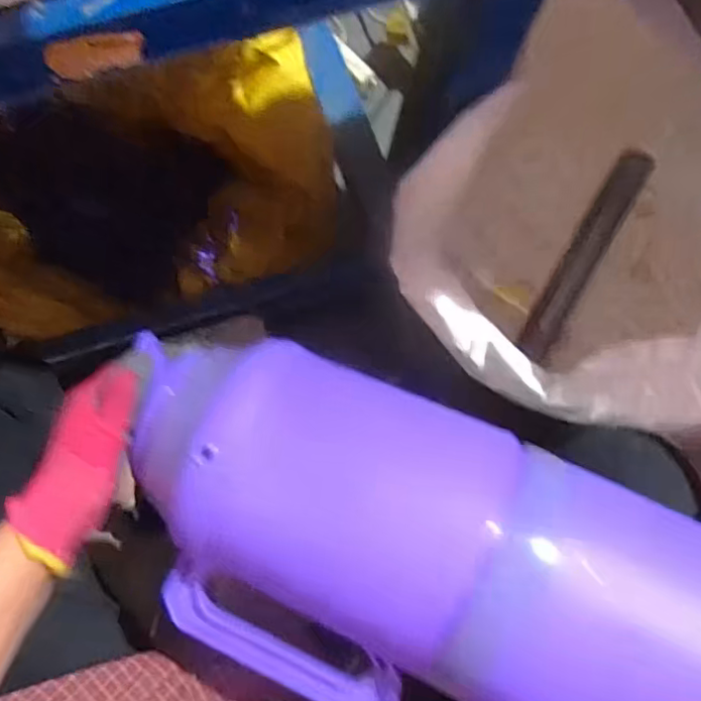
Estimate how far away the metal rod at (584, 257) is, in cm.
58.0
